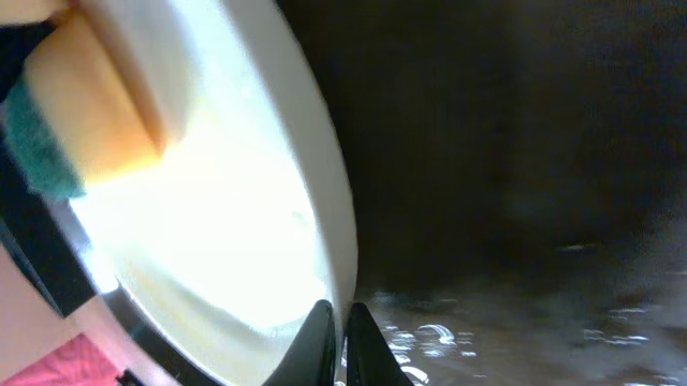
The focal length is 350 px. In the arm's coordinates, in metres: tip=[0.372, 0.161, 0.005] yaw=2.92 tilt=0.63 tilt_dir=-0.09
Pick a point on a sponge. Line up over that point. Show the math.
Sponge: pixel (79, 143)
Spot straight below the gripper: (364, 292)
Error right in the picture ≈ -0.098 m
Error up in the picture ≈ 0.033 m
Picture right, in the arm's axes = (cos(yaw), sin(yaw)) = (cos(2.92), sin(2.92)) = (-0.976, 0.220)
Picture up, in the arm's axes = (-sin(yaw), cos(yaw)) = (-0.220, -0.976)
Move = error right · picture right + error up · picture up = -0.098 · (-0.976, 0.220) + 0.033 · (-0.220, -0.976) = (0.088, -0.054) m
New position = tip + move = (0.372, 0.161) + (0.088, -0.054) = (0.460, 0.107) m
Distance to move = √(0.088² + (-0.054)²) = 0.103 m
Lined up before the move (within 0.02 m)? 0.103 ≥ 0.02, so no
